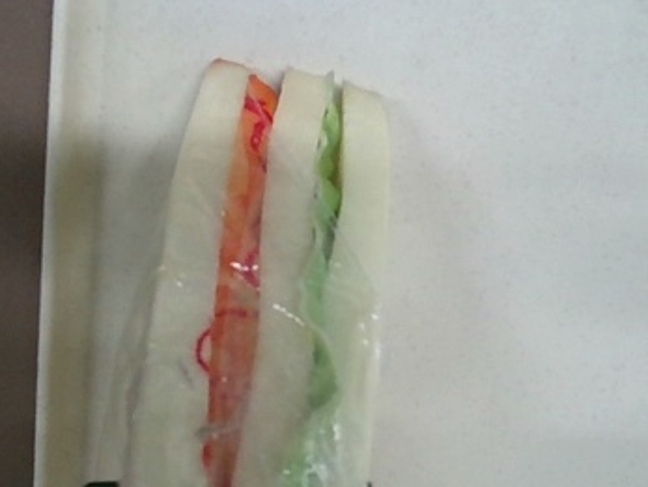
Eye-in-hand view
Question: which one closer to camera, the surface at (x=598, y=420) or the wrapped sandwich at (x=260, y=377)?
Answer: Checking the surface at (x=598, y=420) against the wrapped sandwich at (x=260, y=377), the one with less depth is the wrapped sandwich at (x=260, y=377).

Question: From the camera, how far is the surface at (x=195, y=486)? A rough figure will do.
Answer: The range from the camera to the surface at (x=195, y=486) is 5 in.

Question: Which object lies further away from the lens, the surface at (x=594, y=68) or the surface at (x=247, y=357)?
Answer: Of the two, the surface at (x=594, y=68) and the surface at (x=247, y=357), the farther is the surface at (x=594, y=68).

Question: I need to know if the surface at (x=462, y=208) is closer than 6 in to the camera. Reply YES or NO.
Answer: NO

